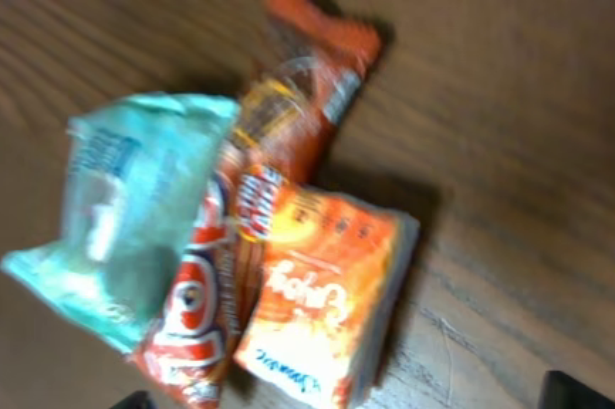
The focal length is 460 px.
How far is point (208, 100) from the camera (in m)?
0.188
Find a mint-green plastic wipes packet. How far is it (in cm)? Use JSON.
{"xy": [147, 142], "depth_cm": 18.2}
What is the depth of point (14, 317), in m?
0.278
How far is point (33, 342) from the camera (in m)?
0.272
